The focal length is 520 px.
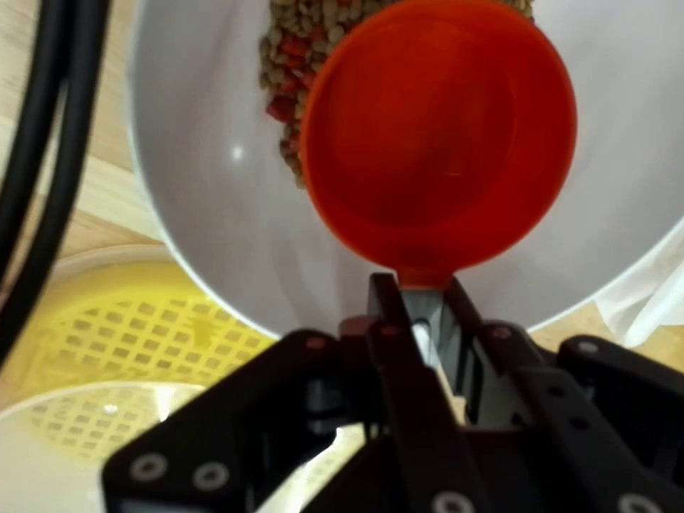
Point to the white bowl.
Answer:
(224, 221)

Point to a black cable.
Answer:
[50,224]

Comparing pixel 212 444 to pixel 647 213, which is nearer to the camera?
pixel 212 444

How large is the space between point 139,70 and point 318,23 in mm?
69

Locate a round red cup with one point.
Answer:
(438, 135)

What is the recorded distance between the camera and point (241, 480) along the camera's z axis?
0.085 m

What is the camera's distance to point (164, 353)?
0.252 m

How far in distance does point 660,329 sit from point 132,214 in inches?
12.48

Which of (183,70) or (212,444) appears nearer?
(212,444)

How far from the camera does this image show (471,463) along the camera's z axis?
0.077 metres

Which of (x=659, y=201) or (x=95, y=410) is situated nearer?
(x=659, y=201)

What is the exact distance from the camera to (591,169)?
0.213 metres

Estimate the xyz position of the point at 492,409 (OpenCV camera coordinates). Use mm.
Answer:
(33, 33, 115)

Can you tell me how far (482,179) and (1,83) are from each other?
0.567 ft

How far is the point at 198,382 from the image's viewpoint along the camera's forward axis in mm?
267

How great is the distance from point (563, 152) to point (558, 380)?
8.3 centimetres

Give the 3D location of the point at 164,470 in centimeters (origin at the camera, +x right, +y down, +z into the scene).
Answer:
(-2.8, 3.4, 8.1)

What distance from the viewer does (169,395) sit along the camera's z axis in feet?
0.889

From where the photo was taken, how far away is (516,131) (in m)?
0.176

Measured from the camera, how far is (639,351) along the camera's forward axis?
0.344 meters
